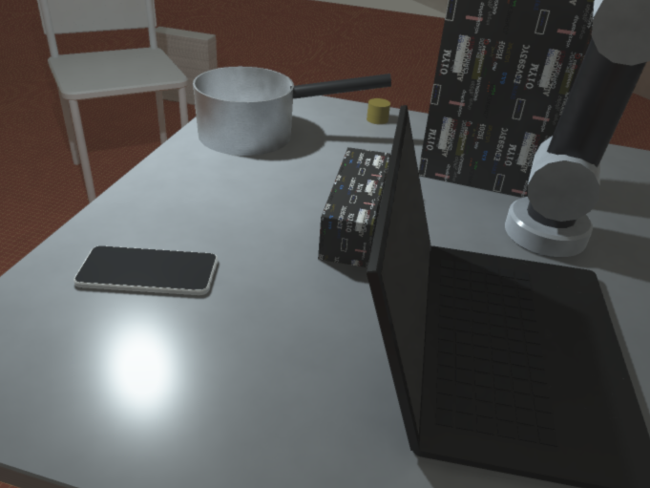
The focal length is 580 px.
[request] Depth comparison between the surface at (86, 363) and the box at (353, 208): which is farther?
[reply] the box at (353, 208)
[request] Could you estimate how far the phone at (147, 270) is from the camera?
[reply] 701 mm
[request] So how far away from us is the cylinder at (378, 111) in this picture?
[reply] 1104 mm
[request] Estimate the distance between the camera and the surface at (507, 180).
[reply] 912 mm
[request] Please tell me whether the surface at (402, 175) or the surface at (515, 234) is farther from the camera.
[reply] the surface at (515, 234)
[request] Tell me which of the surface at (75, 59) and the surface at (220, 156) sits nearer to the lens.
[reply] the surface at (220, 156)
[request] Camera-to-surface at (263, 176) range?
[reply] 926 mm
